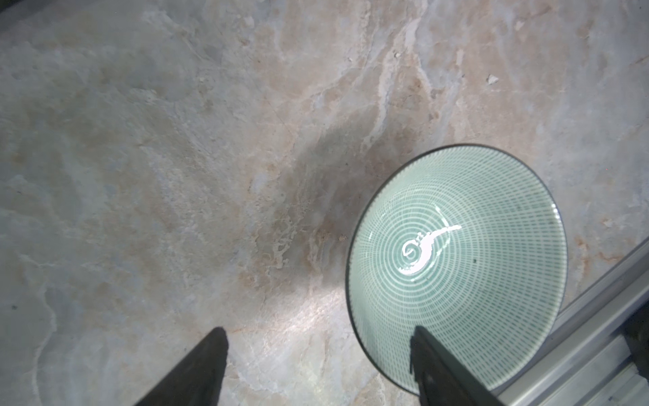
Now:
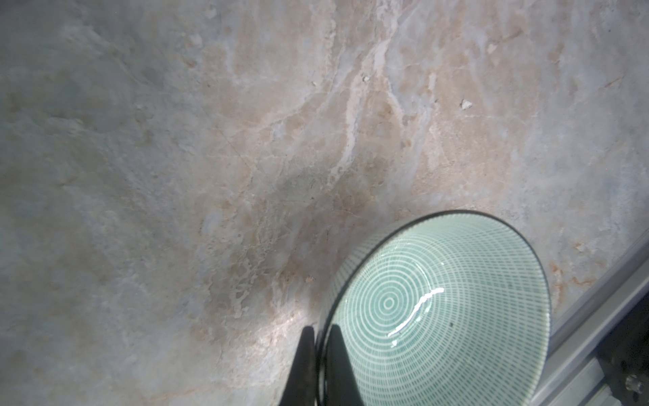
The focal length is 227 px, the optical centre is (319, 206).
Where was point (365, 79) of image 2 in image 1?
[397, 55]
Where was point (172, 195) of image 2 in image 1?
[227, 157]
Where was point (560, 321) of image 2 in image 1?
[586, 297]
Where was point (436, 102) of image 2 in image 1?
[463, 76]
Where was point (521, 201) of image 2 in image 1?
[546, 174]
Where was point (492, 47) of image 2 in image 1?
[519, 24]
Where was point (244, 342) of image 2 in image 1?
[284, 290]
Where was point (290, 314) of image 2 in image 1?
[325, 268]
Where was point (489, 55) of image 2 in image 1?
[516, 32]
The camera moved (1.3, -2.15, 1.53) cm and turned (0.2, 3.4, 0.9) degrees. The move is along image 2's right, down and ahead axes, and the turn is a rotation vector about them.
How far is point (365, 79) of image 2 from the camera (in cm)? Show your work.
Same point in image 1: (397, 55)
Lens distortion: small, but non-square pixels can throw off triangulation
Estimated depth ≈ 14.0 cm
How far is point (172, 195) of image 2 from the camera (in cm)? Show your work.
Same point in image 1: (227, 157)
Lens distortion: small
Corrected for the turn = (227, 157) rotated by (-0.2, -3.4, -0.9) degrees = (210, 158)
Parallax in x = 210 - 172 = 38 px
Pixels from centre = 210 - 319 = -109 px
Depth = (focal length × move right - pixels from centre × move ahead) / parallax = (227 × 1.3 - (-109) × 1.53) / 38 = (295.1 - (-166.77)) / 38 = 461.87 / 38 = 12.2 cm
